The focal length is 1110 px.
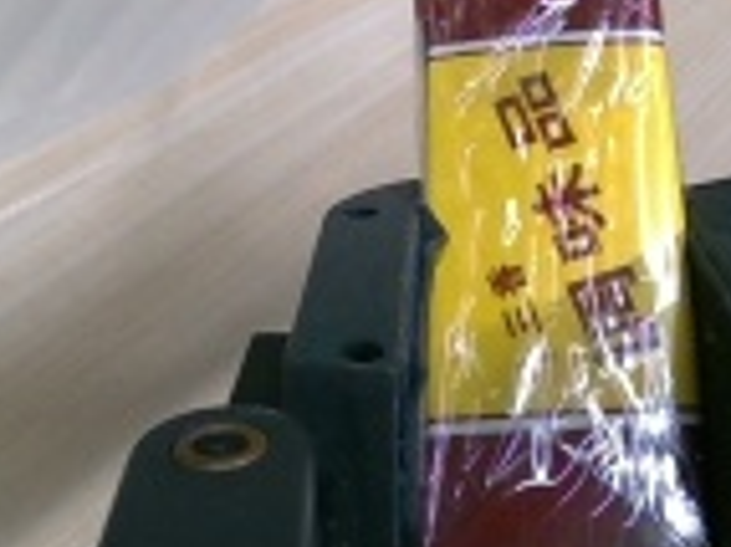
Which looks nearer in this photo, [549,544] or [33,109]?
[549,544]

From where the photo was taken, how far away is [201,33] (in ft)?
0.611

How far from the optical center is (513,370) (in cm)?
9.7

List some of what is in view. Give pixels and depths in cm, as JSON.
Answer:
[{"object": "box", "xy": [554, 304], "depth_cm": 9.9}]

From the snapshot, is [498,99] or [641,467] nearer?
[641,467]

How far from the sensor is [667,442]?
92mm

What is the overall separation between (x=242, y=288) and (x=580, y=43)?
11.1cm

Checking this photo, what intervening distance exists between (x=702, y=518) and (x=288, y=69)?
16.9 cm

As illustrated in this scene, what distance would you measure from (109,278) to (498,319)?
0.113 metres

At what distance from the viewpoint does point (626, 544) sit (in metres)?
0.089

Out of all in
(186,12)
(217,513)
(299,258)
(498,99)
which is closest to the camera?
(217,513)

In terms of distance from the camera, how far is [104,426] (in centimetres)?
18.7

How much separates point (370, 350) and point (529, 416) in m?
0.018

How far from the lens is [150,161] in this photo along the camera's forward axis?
212mm

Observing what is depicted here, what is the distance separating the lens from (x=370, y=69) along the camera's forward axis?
0.253m

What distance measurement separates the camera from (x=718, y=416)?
3.58 inches

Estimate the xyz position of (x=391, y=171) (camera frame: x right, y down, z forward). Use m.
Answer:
(0.006, -0.022, 0.244)

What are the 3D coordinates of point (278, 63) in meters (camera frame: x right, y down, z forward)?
(-0.018, -0.044, 0.239)
